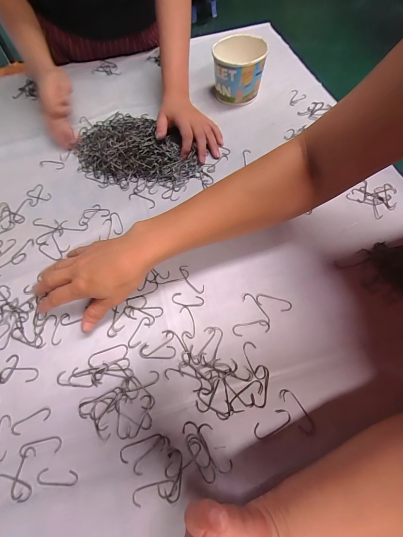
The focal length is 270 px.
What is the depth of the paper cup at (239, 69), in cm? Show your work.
Edge pixels: (239, 33), (239, 105)
Actual size: about 12.8 cm
Apparent size = 105 - 33 = 72 px
Depth = focal length * actual size / apparent size = 270 * 12.8 / 72 = 48.0 cm
